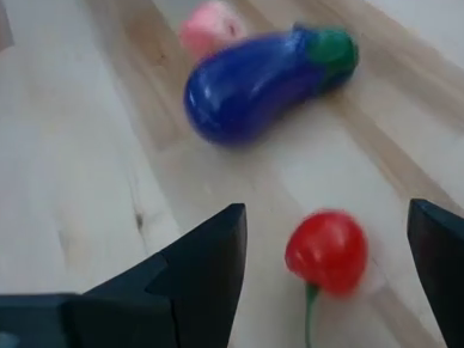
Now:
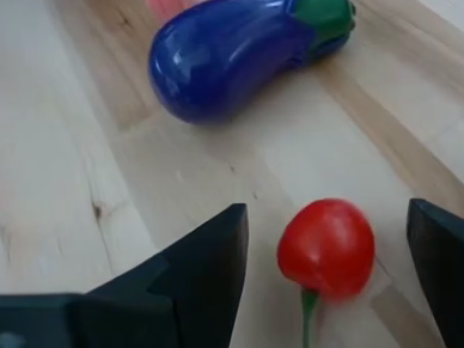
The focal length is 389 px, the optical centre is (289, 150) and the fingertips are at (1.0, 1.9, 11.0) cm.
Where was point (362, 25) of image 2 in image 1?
[366, 61]
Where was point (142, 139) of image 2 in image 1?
[177, 158]
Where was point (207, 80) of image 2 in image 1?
[233, 110]
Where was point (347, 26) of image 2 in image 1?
[352, 63]
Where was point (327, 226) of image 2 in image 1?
[328, 231]
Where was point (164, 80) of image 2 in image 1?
[197, 110]
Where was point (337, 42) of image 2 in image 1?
[344, 76]
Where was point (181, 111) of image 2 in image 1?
[210, 135]
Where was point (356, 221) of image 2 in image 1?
[355, 228]
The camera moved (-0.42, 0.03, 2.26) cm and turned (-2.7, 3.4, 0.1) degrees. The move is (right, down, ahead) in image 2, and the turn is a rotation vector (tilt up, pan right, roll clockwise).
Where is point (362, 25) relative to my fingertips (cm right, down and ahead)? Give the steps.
Same point in image 1: (366, 61)
Lens distortion: small
Corrected for the turn = (366, 61) rotated by (2.7, -3.4, -0.1) degrees = (343, 42)
Disparity in x = 343 - 362 = -19 px
Pixels from centre = 343 - 289 = 54 px
Depth = (focal length × move right - pixels from centre × move ahead) / disparity = (389 × (-0.42) - 54 × 2.26) / (-19) = (-163.38 - 122.04) / (-19) = -285.42 / (-19) = 15.0 cm
Right of the camera = (x - centre x) × depth / focal length = (362 - 289) × 15.0 / 389 = 2.8 cm
Down from the camera = (y - centre y) × depth / focal length = (25 - 150) × 15.0 / 389 = -4.8 cm
From the fingertips = (right, down, depth) - fingertips = (2.8, -4.8, 15.0) - (1.0, 1.9, 11.0) = (1.8, -6.7, 4.0) cm
Would closing now pinch that exact spot? no
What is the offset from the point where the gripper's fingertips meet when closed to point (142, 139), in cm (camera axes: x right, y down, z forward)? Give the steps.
Same point in image 1: (177, 158)
Lens distortion: small
Corrected for the turn = (177, 158) rotated by (2.7, -3.4, -0.1) degrees = (152, 140)
Disparity in x = 152 - 142 = 10 px
Pixels from centre = 152 - 289 = -137 px
Depth = (focal length × move right - pixels from centre × move ahead) / disparity = (389 × (-0.42) - (-137) × 2.26) / 10 = (-163.38 - (-309.62)) / 10 = 146.24 / 10 = 14.6 cm
Right of the camera = (x - centre x) × depth / focal length = (142 - 289) × 14.6 / 389 = -5.5 cm
Down from the camera = (y - centre y) × depth / focal length = (139 - 150) × 14.6 / 389 = -0.4 cm
From the fingertips = (right, down, depth) - fingertips = (-5.5, -0.4, 14.6) - (1.0, 1.9, 11.0) = (-6.5, -2.3, 3.6) cm
Would closing now pinch that exact spot? no
